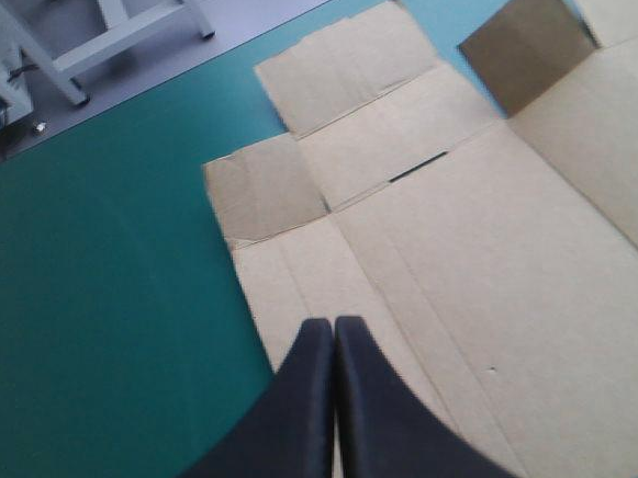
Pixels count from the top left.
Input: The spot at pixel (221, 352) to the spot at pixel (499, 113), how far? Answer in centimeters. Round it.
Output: Approximately 32 centimeters.
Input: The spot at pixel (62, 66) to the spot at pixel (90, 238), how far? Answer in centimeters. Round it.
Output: Approximately 192 centimeters.
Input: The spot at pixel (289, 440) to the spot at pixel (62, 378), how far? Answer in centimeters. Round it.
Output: Approximately 47 centimeters.
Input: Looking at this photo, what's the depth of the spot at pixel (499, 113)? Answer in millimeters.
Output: That's 488 millimeters.
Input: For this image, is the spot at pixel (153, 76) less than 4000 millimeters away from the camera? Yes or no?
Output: Yes
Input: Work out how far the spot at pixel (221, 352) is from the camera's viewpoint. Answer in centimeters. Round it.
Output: The depth is 45 centimeters.
